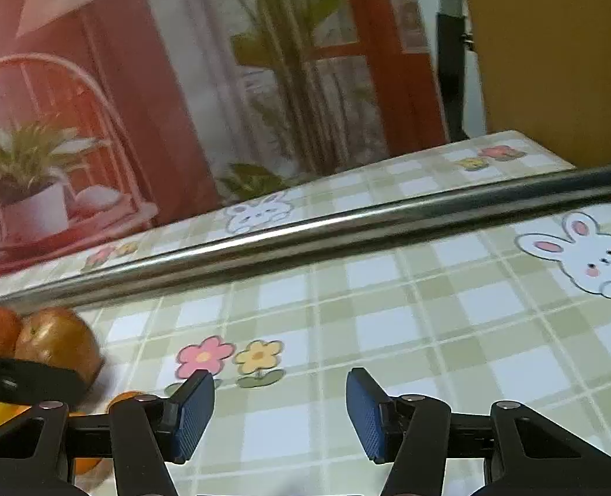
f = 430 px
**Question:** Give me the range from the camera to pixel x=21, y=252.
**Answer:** About 73.3 centimeters from the camera.

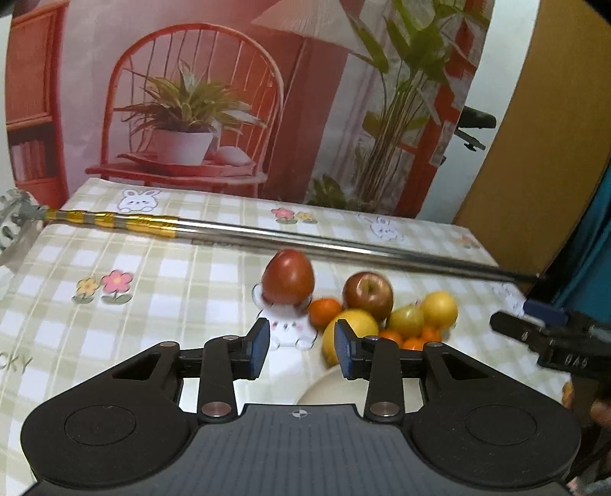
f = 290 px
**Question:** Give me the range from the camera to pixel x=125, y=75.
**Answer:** About 41.3 centimeters from the camera.

